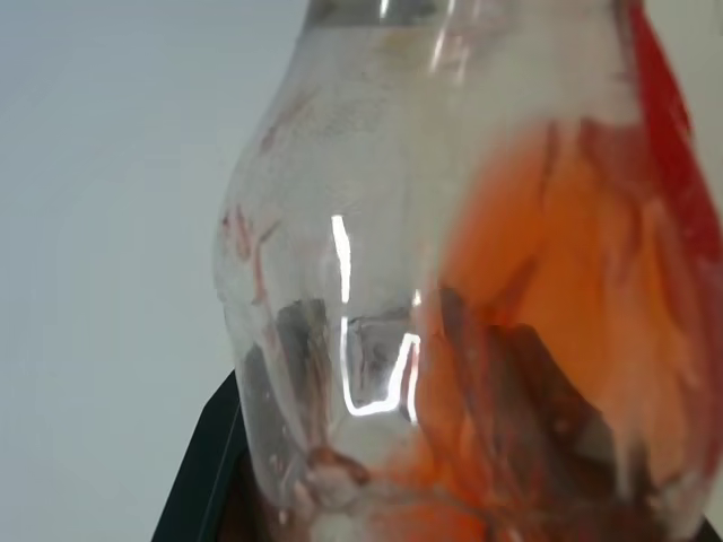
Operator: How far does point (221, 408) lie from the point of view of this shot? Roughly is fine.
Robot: Estimated at 7 centimeters.
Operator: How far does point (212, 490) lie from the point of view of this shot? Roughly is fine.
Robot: Estimated at 6 centimeters.
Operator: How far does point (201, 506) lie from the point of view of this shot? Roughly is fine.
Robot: Estimated at 6 centimeters.
